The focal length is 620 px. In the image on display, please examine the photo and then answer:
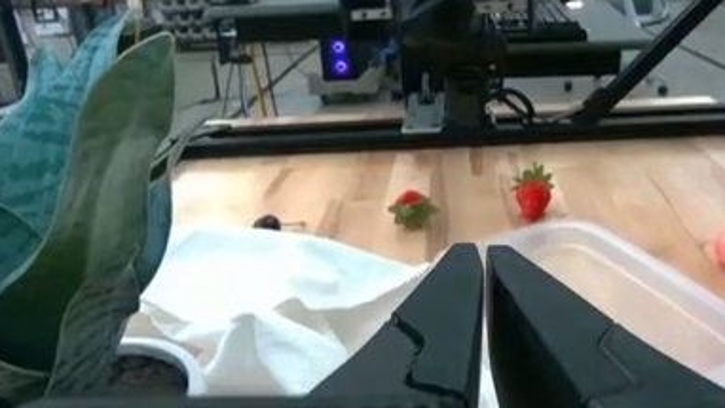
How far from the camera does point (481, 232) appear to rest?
538mm

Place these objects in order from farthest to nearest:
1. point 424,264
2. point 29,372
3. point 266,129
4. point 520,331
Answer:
point 266,129 > point 424,264 > point 29,372 > point 520,331

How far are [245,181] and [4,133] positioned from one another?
1.358 feet

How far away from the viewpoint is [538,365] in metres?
0.071

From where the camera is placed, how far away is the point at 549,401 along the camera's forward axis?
0.067 metres

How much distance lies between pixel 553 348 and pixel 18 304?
0.202m

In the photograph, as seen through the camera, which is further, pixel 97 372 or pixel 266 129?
pixel 266 129

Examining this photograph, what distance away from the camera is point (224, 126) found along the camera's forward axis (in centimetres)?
82.6

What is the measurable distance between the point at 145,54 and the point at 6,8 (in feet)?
13.565

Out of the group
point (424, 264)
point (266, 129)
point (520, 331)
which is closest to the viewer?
point (520, 331)

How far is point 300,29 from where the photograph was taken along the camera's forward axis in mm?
1105

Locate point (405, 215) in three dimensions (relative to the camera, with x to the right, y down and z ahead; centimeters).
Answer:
(4.1, 1.0, 56.7)

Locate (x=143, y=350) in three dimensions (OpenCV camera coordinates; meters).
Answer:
(-0.101, 0.067, 0.302)

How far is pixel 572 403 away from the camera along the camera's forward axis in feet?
0.196

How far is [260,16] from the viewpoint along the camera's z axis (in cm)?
110.7

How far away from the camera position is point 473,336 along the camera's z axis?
2.80 inches

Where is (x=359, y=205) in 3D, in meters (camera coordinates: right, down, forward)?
(-0.001, 0.001, 0.612)

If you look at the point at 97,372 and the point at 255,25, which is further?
the point at 255,25

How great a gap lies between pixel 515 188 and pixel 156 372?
1.210ft

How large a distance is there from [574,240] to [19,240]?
33.4 centimetres

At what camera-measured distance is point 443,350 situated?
0.222 feet

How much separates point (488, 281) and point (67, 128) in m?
0.242
